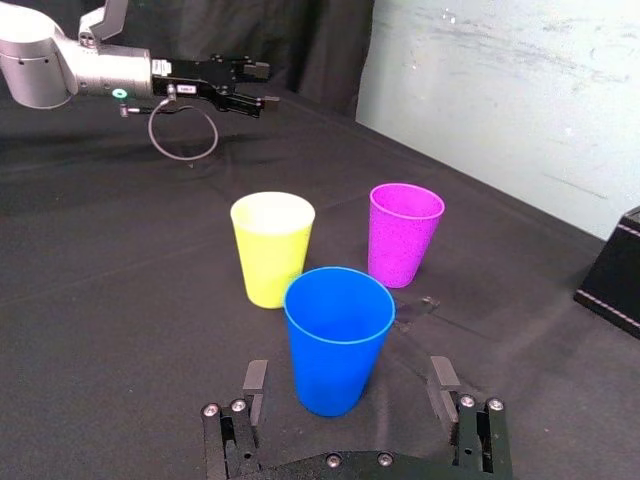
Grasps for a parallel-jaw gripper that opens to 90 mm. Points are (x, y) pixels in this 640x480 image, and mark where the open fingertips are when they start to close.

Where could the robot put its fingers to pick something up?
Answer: [[266, 324], [404, 346]]

